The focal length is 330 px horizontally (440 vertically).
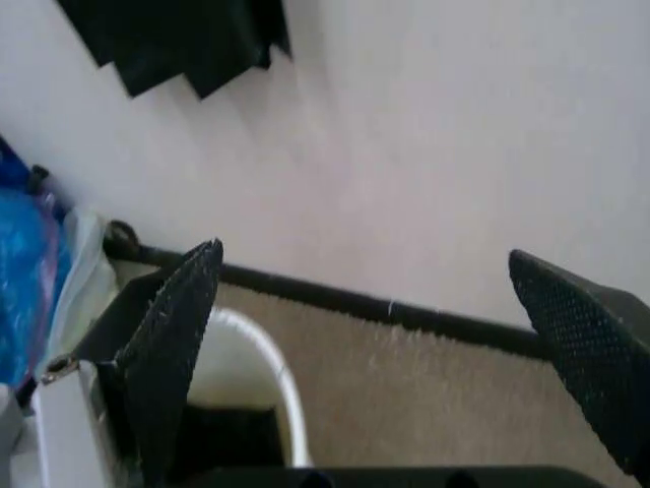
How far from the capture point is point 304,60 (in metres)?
0.356

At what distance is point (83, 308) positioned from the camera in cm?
66.0

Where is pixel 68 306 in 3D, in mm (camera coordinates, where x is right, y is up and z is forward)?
(-495, -88, 640)

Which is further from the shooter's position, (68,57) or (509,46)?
(68,57)

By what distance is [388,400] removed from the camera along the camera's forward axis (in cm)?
55.0

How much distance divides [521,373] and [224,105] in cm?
54.6

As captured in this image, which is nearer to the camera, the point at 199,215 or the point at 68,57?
the point at 68,57

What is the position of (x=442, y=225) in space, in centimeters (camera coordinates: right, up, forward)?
(16.0, 2.1, 43.4)

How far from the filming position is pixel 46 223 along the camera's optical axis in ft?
2.072

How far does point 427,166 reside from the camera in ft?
1.263

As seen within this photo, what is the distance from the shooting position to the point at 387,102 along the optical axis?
1.156ft

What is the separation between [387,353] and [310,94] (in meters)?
0.369

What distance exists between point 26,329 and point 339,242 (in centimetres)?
57.3

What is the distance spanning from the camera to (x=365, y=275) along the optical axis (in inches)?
21.98

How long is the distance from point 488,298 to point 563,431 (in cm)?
18.1

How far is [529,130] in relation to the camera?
0.320 m

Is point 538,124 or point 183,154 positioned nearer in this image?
point 538,124

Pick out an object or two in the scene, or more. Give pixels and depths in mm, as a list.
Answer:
- bin [276,379]: 325 mm
